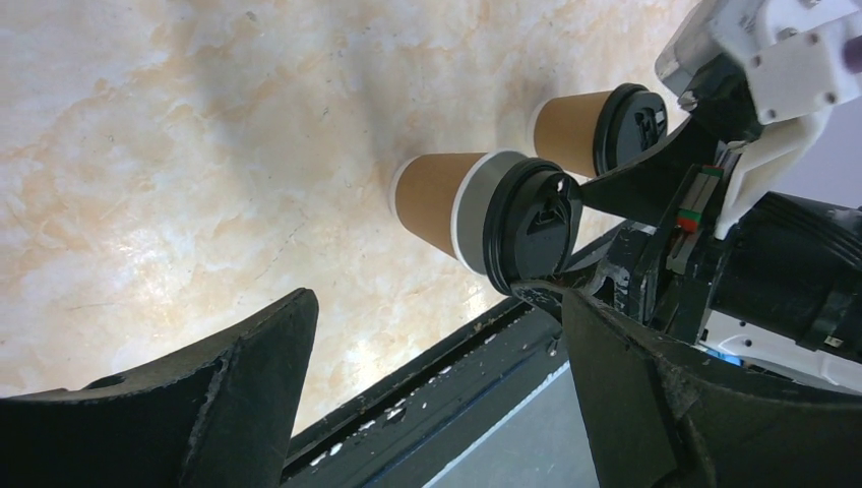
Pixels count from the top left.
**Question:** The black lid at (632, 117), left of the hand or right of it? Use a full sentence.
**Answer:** To reach the black lid at (632, 117), the hand has to go right.

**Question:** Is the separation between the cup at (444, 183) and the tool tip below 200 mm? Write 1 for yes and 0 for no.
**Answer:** 1

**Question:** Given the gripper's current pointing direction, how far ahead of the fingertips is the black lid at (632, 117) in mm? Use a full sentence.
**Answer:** Along where the gripper points, the separation between its tips and the black lid at (632, 117) is 227 mm.

